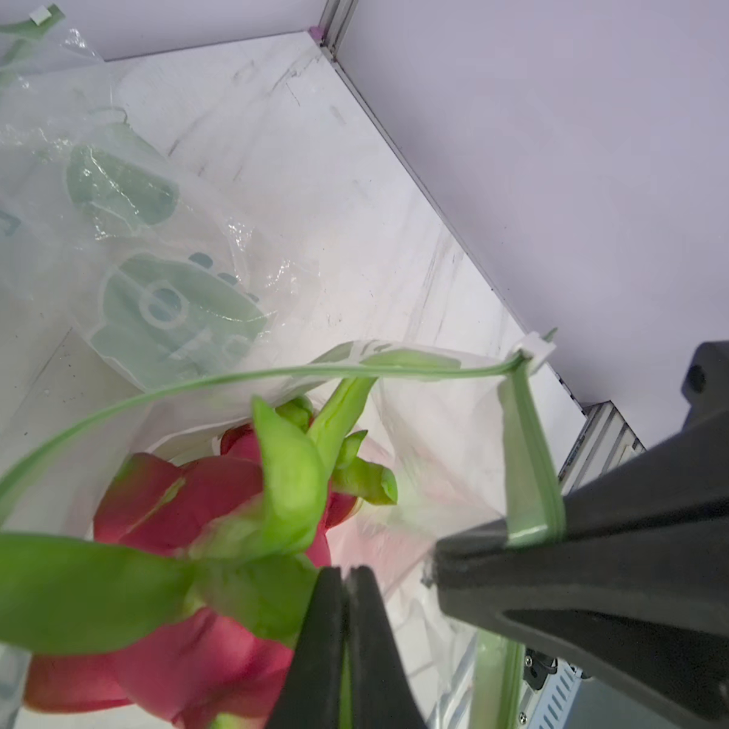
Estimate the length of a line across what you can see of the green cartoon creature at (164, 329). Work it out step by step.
Real size ≈ 12.6 cm
Edge pixels: (129, 374), (211, 272)
Size in pixels = √((211 - 129)² + (374 - 272)²) = 131 px
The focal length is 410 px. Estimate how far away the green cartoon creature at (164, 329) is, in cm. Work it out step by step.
Depth = focal length · real size / size in pixels = 410 · 12.6 / 131 = 39.4 cm
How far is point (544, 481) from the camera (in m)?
0.099
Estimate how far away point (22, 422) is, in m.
0.321
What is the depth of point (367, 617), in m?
0.077
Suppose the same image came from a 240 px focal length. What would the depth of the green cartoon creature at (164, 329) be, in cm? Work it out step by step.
Depth = focal length · real size / size in pixels = 240 · 12.6 / 131 = 23.1 cm
